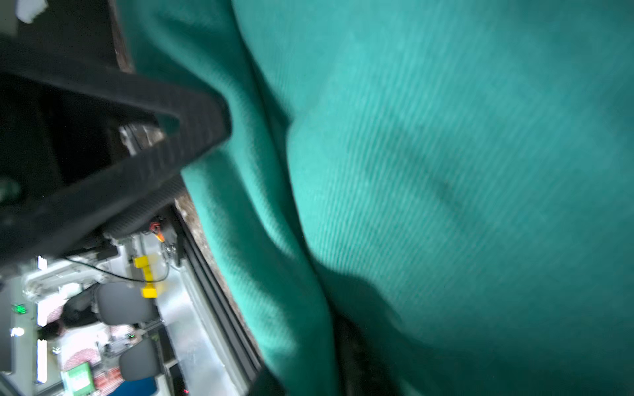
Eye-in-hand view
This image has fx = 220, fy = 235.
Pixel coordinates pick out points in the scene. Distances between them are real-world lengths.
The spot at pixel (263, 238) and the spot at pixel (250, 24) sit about 64 millimetres from each other.
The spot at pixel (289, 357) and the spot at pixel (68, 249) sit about 76 millimetres from each other.
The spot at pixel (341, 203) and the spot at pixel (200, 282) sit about 278 millimetres from each other.
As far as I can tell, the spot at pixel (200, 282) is 277 millimetres from the camera.
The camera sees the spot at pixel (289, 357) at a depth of 69 millimetres.
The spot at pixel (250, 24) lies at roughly 68 millimetres from the camera.
